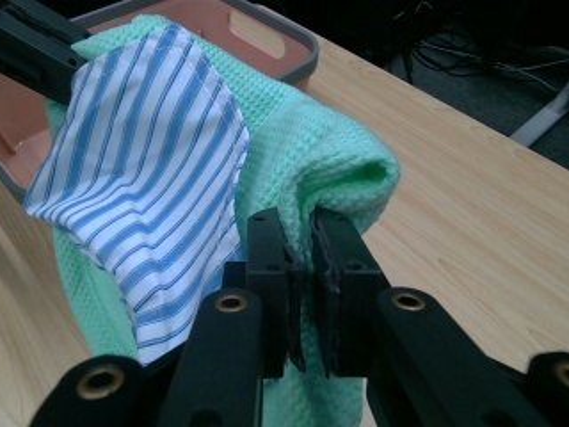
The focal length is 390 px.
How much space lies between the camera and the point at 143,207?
0.117m

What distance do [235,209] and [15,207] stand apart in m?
0.300

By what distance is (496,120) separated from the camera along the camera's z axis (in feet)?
4.928

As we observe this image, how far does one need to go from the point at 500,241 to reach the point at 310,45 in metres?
0.234

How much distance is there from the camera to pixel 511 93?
5.275 ft

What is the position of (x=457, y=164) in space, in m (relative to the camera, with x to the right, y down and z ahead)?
(0.169, -0.048, 0.387)

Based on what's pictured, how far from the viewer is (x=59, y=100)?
152mm

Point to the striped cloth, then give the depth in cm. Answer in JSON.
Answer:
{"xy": [144, 178], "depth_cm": 12.1}

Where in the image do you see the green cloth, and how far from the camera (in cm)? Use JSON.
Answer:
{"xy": [322, 169], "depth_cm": 9.7}

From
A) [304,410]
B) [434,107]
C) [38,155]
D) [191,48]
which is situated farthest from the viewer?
[434,107]

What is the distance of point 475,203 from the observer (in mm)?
357

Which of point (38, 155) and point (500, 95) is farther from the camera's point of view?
point (500, 95)

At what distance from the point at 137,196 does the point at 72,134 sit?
27mm

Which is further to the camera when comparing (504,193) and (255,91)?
(504,193)

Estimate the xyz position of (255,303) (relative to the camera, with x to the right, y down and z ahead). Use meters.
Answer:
(-0.005, 0.016, 0.068)

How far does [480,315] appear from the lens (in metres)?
0.291

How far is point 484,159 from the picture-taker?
1.293 ft

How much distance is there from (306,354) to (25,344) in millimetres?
252

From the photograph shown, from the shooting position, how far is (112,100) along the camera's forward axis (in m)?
0.112
